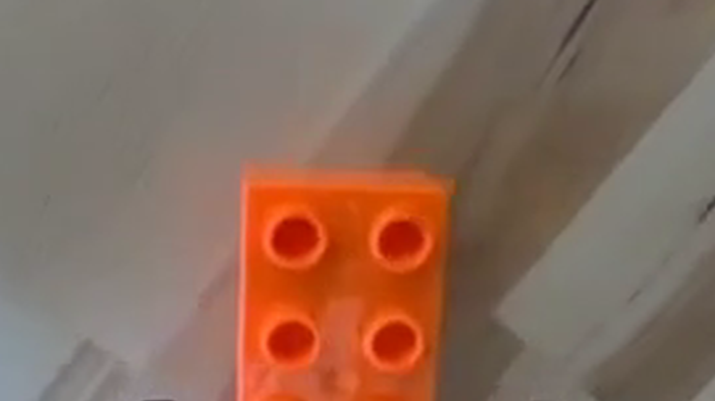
Seen from the camera, the orange brick at (x=339, y=368) lies at a depth of 13.3 cm.
As the crow flies, the orange brick at (x=339, y=368) to the surface at (x=457, y=296) is 3.3 cm.
In camera coordinates, the surface at (x=457, y=296) has a depth of 15.7 cm.
The depth of the surface at (x=415, y=149) is 15.1 cm.
Measured from the camera, the surface at (x=652, y=265) is 16.2 cm away.
From the lens, the surface at (x=72, y=333) is about 14.8 cm away.
The estimated depth of the surface at (x=513, y=11) from the camera is 15.0 cm.
Measured from the camera, the surface at (x=170, y=370) is 15.1 cm away.
